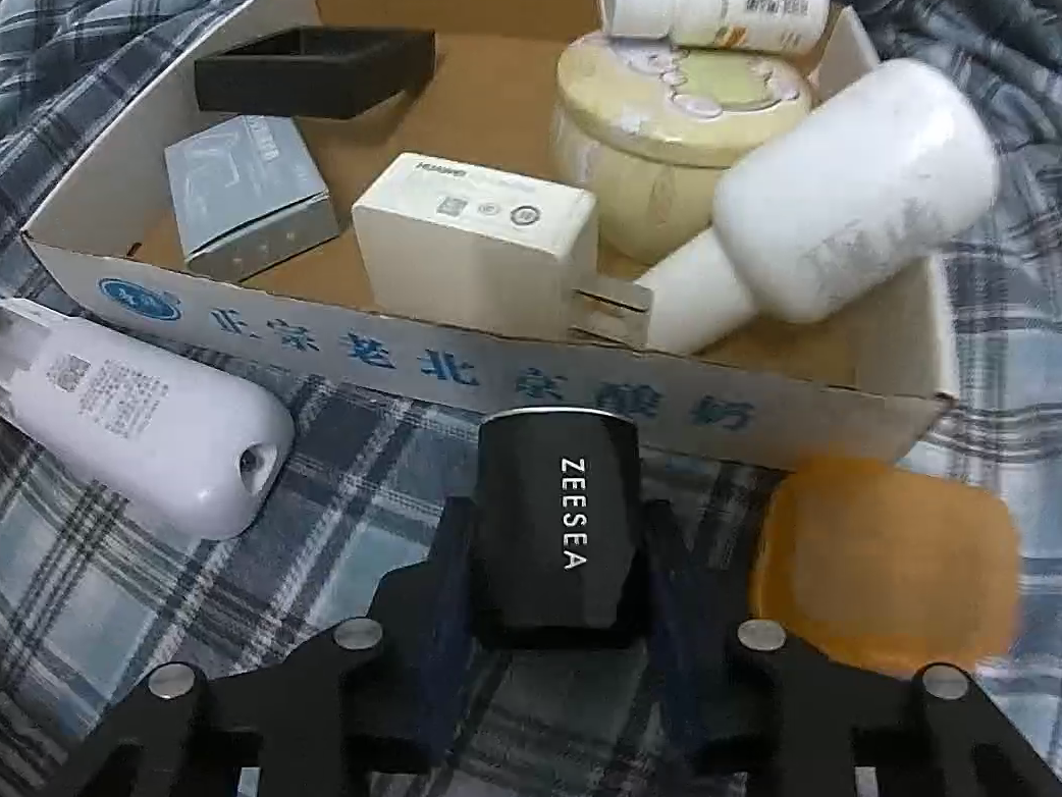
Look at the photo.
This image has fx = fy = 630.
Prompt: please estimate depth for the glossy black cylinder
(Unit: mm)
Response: 102 mm

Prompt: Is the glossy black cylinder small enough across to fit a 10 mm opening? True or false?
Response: false

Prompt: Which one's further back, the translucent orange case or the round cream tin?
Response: the round cream tin

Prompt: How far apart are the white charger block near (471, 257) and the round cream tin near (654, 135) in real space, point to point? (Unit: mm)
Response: 52 mm

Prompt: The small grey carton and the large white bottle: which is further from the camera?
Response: the small grey carton

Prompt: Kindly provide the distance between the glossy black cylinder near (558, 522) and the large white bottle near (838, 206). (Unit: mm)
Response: 79 mm

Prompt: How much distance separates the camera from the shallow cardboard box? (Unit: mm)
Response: 121 mm

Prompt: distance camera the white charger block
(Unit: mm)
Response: 121 mm

